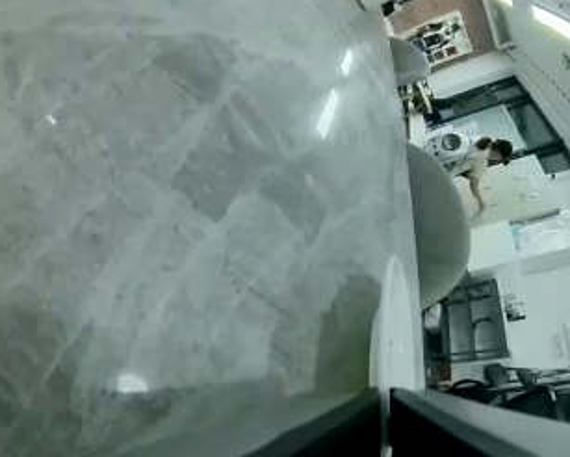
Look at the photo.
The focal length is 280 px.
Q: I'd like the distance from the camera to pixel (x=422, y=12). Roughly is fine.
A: ~4.11 m
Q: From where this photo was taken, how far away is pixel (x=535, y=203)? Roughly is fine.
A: ~2.03 m
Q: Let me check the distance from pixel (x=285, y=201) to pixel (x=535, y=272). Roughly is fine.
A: ~3.04 m
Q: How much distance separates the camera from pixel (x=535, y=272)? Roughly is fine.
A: ~1.98 m
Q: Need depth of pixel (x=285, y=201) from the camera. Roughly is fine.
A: ~0.15 m
